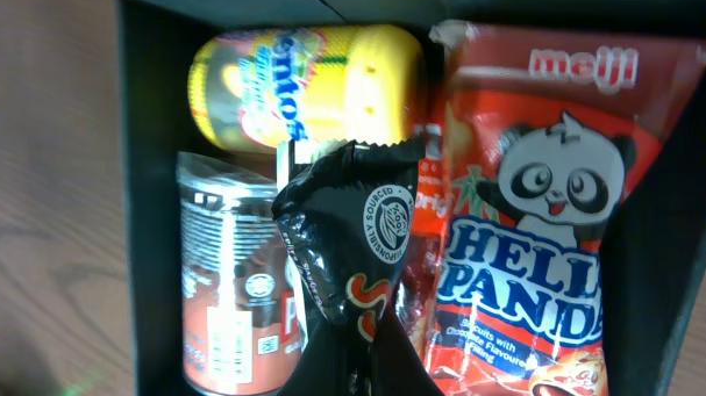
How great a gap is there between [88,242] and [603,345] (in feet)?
1.045

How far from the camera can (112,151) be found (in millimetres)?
255

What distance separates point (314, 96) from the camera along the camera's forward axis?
14.0 cm

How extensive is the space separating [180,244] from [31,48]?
20.5cm

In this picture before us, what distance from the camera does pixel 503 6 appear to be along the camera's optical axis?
0.351ft

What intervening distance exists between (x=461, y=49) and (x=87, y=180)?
0.275m

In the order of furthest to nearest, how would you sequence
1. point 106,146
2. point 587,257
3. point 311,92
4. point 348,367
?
point 106,146 → point 311,92 → point 587,257 → point 348,367

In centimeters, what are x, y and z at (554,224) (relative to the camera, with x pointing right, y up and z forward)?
(5.5, -0.7, 10.1)

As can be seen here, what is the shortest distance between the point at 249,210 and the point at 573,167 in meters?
0.111

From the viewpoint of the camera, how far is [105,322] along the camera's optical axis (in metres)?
0.291

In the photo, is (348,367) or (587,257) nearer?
(348,367)

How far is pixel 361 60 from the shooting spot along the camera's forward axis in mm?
133

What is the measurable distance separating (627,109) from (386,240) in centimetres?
7.0

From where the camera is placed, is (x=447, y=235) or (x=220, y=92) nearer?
(x=447, y=235)

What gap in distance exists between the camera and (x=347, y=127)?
0.456 feet

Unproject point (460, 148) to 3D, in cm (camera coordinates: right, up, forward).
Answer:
(3.1, 1.4, 10.8)

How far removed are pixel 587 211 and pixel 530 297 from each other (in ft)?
0.093

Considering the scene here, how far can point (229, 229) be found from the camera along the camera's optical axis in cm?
15.0

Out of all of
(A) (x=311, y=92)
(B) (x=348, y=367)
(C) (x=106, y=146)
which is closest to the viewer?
(B) (x=348, y=367)

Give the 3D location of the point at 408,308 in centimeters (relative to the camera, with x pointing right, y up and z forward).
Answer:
(2.0, -3.9, 13.3)

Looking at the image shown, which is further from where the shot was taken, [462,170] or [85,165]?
[85,165]

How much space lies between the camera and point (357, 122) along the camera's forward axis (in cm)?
13.7

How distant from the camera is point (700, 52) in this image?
87 millimetres
